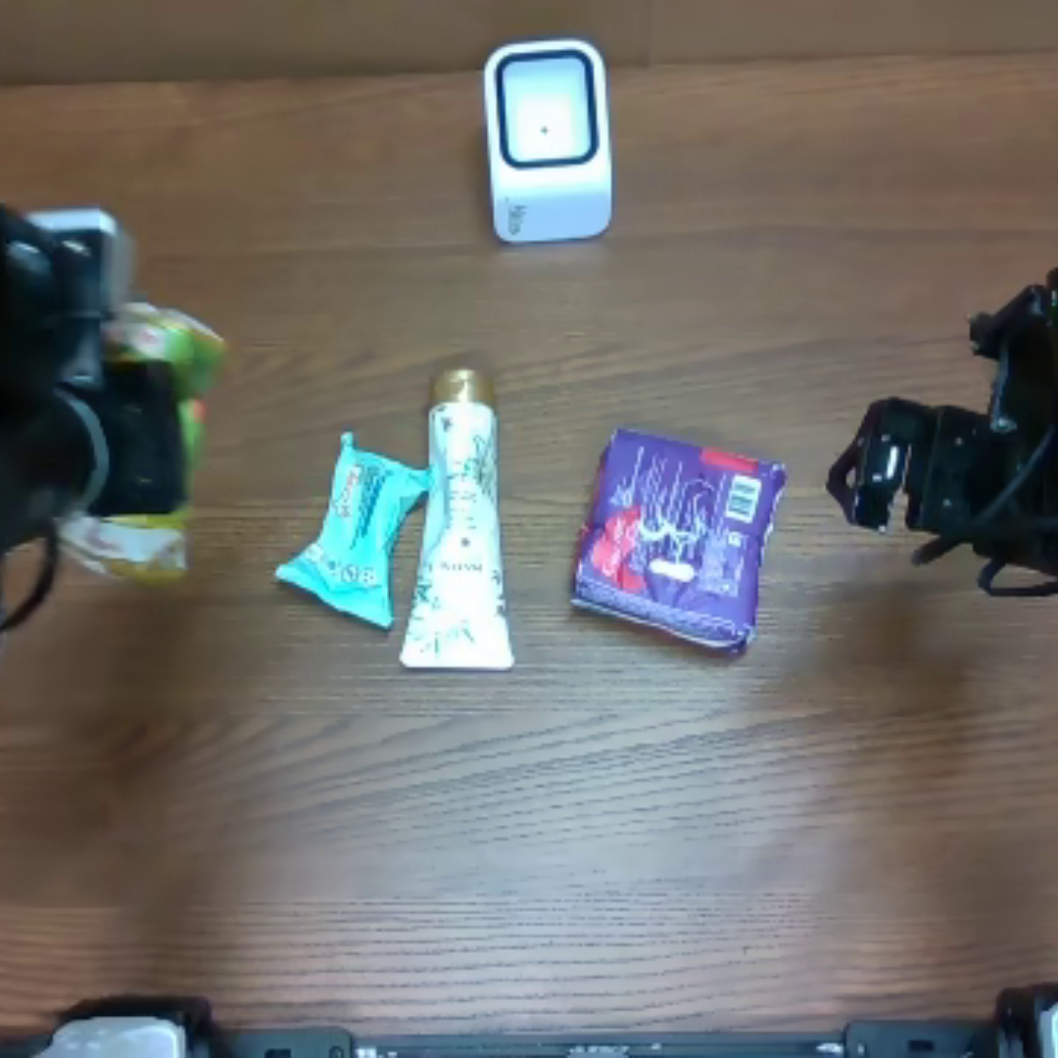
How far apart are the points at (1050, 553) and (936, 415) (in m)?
0.095
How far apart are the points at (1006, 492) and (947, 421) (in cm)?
5.1
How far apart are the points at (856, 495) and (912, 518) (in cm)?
3.2
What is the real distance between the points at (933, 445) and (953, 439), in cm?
1.2
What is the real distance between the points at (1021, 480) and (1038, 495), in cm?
1.1
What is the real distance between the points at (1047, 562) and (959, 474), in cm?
6.8
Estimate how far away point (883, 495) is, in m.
0.694
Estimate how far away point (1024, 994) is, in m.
0.691
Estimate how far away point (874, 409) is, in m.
0.692
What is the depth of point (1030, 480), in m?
0.628
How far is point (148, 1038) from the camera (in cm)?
65.1
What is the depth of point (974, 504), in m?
0.670
